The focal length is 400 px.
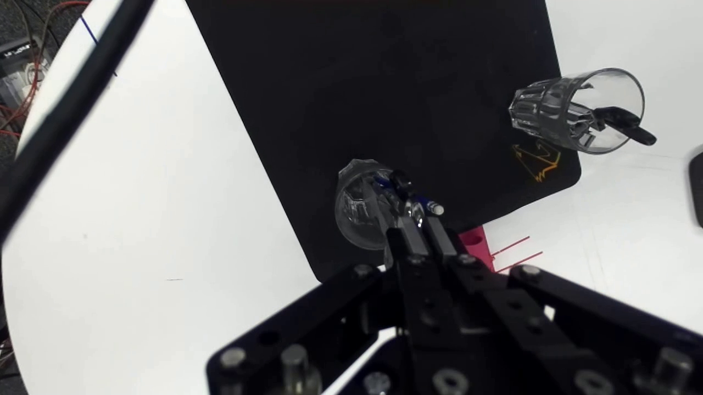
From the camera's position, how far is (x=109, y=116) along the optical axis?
0.446 metres

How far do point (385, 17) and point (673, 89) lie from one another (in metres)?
0.375

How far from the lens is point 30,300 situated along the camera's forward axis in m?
0.493

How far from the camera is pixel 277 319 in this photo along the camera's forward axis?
3.86 inches

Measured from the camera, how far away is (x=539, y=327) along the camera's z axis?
0.093 meters

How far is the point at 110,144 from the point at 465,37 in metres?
0.422

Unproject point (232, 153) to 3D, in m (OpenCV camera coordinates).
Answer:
(-0.141, -0.054, 0.469)

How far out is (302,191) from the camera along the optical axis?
487 mm

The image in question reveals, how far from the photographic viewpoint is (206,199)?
481 millimetres

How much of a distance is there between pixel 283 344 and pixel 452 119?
432 mm

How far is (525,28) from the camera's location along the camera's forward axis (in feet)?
1.511

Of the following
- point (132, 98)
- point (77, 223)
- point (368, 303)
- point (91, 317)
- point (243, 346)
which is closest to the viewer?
point (243, 346)

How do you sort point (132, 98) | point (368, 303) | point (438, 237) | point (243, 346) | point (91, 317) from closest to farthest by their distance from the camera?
point (243, 346) < point (368, 303) < point (438, 237) < point (132, 98) < point (91, 317)

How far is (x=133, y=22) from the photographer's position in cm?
42.2

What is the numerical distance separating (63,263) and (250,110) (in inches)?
11.65

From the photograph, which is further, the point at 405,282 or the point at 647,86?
the point at 647,86

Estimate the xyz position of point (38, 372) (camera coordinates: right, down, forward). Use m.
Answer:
(-0.407, 0.226, 0.518)

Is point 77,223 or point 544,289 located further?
point 77,223

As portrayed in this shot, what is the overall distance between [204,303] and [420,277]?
0.463 meters

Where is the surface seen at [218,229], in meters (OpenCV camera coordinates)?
(-0.165, 0.038, 0.492)

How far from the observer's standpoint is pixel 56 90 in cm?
43.3

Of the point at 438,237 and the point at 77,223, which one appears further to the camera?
the point at 77,223

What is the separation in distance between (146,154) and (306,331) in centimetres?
43.9
